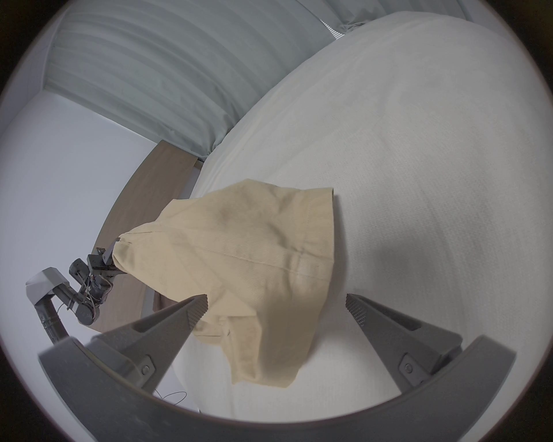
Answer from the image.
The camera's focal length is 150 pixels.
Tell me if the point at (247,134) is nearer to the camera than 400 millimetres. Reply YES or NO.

NO

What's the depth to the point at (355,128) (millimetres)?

155 millimetres

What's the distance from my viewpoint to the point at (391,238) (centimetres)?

9.4 centimetres

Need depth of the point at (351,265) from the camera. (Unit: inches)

4.4 inches

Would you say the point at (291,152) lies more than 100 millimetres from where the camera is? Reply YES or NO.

YES

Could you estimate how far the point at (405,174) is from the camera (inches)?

3.8 inches

